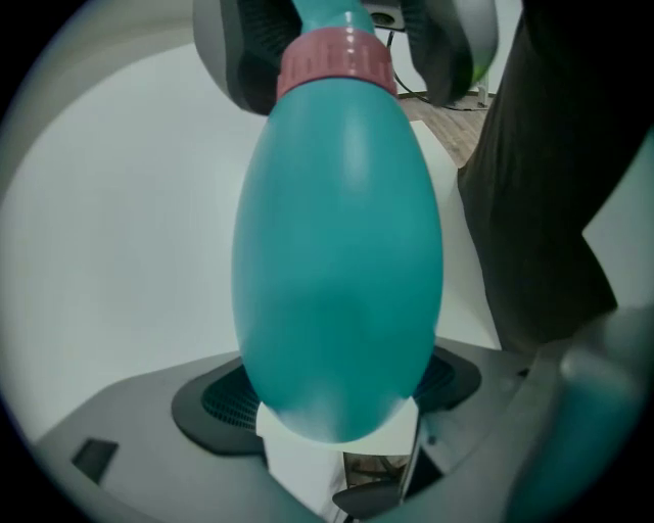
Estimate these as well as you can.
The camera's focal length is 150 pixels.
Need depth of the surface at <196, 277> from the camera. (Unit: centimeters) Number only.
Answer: 27.9
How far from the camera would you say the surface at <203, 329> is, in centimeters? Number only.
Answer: 26.8
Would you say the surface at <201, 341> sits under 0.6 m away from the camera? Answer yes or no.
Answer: Yes
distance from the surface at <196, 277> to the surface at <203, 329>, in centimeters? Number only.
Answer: 11.7
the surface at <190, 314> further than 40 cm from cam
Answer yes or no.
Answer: No
